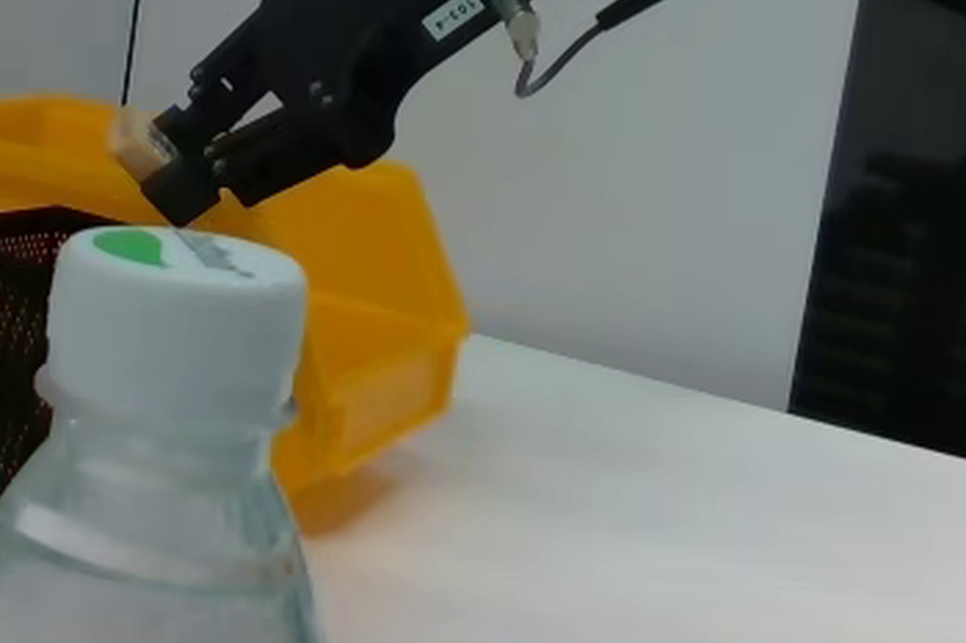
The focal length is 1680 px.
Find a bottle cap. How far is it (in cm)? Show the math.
Location: (172, 324)
Edge pixels: (51, 313), (301, 338)
Size in the image = √((301 − 51)² + (338 − 313)²) = 251 px
Actual size ≈ 3.1 cm
Depth = focal length × actual size ÷ size in the image = 1680 × 3.1 ÷ 251 = 20.7 cm
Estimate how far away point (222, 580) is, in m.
0.204
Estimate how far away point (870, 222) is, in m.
1.750
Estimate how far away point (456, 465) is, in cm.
69.2
